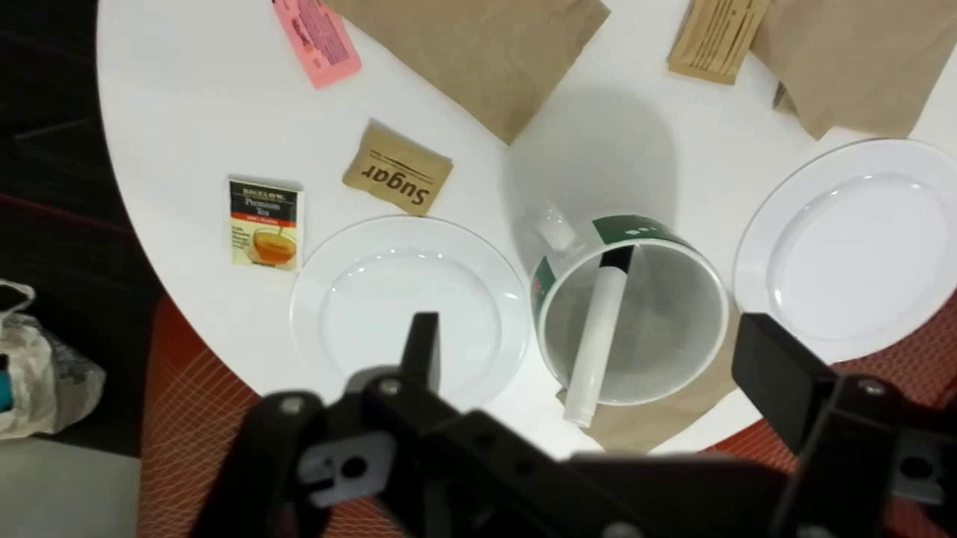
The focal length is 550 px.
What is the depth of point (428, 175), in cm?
38.0
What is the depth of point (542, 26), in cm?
34.3
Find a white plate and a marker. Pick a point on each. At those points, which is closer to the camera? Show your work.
White plate: pixel (404, 273), depth ≈ 40.9 cm
Marker: pixel (597, 340), depth ≈ 33.9 cm
Compare the depths: 33.9 < 40.9
Closer to the camera: marker
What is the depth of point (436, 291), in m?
0.416
